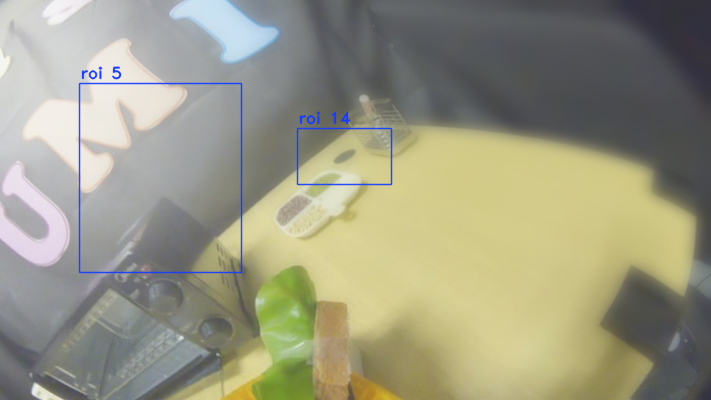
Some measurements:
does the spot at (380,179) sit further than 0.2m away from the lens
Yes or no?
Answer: yes
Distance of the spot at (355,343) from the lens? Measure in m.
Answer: 0.235m
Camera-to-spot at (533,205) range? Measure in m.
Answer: 0.275m
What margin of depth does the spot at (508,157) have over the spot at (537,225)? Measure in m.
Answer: 0.109m
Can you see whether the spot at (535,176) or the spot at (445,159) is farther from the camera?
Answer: the spot at (445,159)
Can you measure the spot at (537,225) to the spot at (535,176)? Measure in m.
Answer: 0.090m
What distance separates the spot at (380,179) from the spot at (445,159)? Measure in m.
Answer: 0.112m
